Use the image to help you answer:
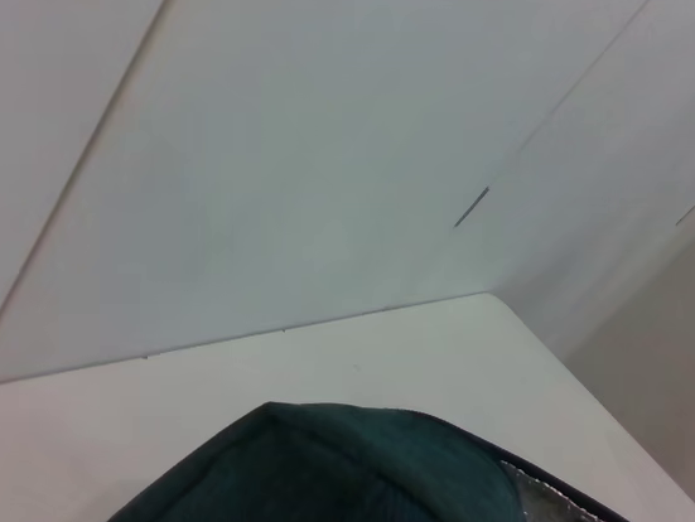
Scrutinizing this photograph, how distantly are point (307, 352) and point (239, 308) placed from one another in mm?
90

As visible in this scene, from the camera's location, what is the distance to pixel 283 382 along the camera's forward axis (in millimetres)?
531

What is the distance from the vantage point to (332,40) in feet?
1.177

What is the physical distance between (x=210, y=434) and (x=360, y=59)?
23.3 centimetres

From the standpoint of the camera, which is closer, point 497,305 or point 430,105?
point 430,105

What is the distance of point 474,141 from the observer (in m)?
0.543

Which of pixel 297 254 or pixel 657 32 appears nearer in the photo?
pixel 297 254

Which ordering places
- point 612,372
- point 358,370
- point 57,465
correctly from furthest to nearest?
point 612,372 > point 358,370 > point 57,465

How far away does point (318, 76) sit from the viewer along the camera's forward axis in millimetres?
371

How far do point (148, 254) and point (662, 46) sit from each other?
0.467 m

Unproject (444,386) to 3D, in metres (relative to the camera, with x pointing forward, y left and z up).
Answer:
(0.659, -0.083, -0.107)

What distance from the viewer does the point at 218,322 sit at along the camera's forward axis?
0.499 meters

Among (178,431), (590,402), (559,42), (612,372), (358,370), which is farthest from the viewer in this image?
(612,372)

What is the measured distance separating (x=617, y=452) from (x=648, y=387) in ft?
3.318

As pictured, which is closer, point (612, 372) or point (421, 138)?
point (421, 138)

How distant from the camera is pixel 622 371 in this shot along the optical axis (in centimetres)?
171.3

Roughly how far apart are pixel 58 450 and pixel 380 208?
0.255 m

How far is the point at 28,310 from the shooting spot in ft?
1.192

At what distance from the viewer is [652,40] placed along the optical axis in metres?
0.615

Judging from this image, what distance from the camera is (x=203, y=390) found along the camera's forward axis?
0.479 metres

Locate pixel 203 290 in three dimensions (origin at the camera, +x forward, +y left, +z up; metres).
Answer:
(0.455, 0.085, -0.018)

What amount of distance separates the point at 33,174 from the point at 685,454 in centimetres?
165.7

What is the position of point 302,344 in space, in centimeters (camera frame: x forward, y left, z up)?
(57.7, 3.4, -6.3)
